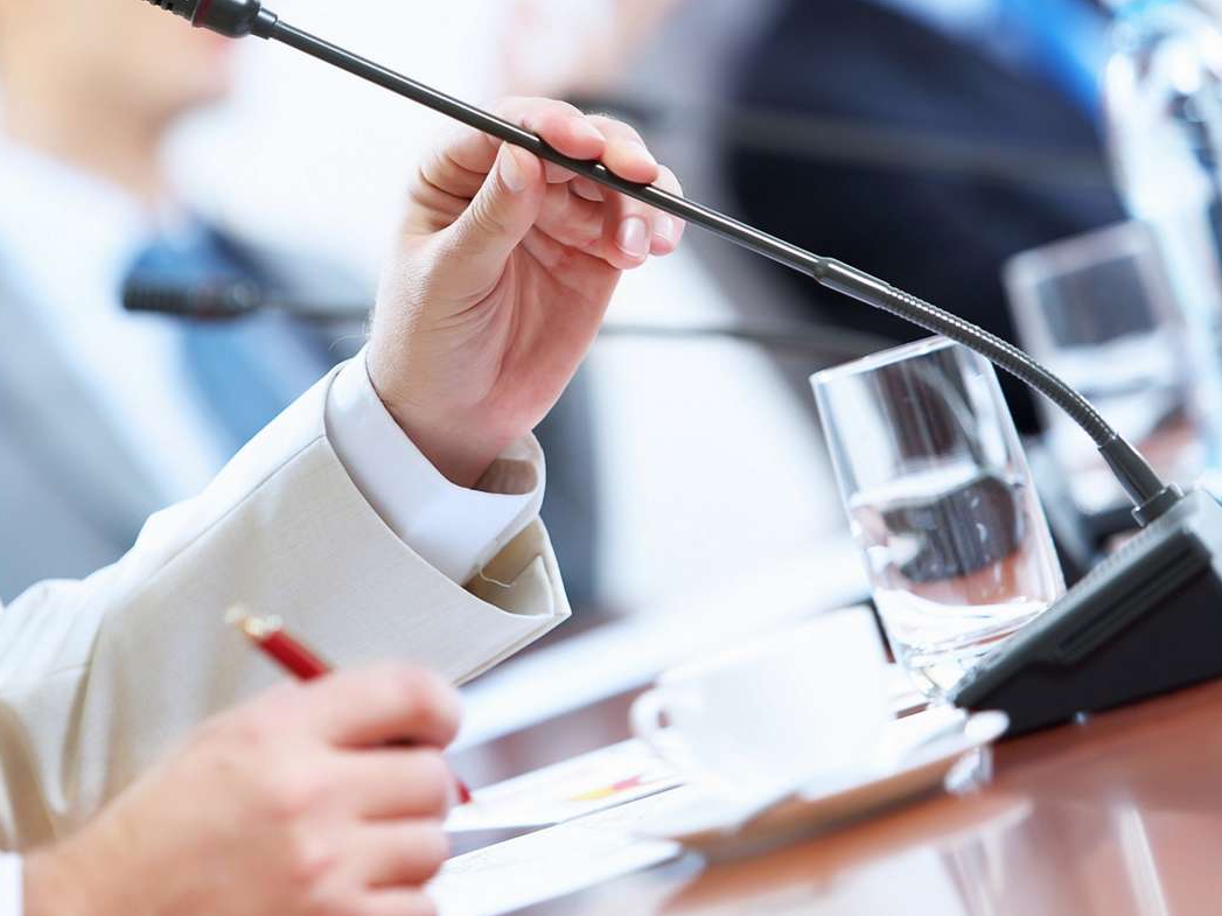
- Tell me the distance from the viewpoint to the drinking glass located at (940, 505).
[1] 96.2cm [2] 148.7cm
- 1
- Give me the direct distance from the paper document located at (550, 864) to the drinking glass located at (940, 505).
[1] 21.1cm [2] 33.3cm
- 1
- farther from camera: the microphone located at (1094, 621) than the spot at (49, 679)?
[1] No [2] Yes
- 1
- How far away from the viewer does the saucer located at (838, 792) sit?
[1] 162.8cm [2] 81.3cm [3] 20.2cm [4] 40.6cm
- 2
